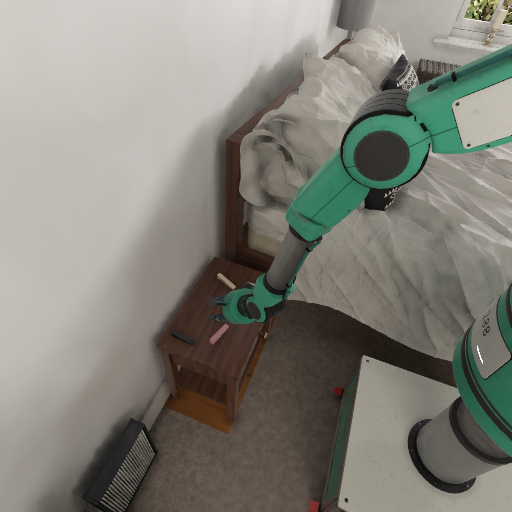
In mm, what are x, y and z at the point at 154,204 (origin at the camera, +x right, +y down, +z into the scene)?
(-261, -132, 871)

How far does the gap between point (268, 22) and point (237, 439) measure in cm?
155.8

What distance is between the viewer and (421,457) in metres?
0.983

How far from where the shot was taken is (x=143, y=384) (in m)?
1.151

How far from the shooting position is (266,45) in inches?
50.47

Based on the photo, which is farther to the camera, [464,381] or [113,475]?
[113,475]

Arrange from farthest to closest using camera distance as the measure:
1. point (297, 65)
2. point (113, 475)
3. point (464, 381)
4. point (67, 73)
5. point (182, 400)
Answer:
1. point (297, 65)
2. point (182, 400)
3. point (113, 475)
4. point (464, 381)
5. point (67, 73)

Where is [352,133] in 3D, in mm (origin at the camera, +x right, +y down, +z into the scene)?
(132, -168, 463)

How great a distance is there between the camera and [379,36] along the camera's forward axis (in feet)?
5.795

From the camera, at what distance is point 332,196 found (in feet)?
1.801

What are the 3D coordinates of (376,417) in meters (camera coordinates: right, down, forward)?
(0.384, 0.515, 1.079)

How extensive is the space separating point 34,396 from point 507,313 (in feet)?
2.935

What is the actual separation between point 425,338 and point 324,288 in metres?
0.393

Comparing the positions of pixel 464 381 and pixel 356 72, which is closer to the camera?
pixel 464 381

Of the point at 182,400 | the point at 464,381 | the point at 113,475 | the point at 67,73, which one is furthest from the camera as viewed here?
the point at 182,400

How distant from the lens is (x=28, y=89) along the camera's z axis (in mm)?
470

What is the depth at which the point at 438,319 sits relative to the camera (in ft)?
3.792

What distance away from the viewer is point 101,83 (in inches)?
23.18

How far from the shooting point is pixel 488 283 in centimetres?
104.8

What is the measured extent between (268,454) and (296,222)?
103.1 cm

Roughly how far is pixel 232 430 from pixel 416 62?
344.4 centimetres

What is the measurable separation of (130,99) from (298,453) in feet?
4.216

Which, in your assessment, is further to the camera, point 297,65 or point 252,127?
point 297,65
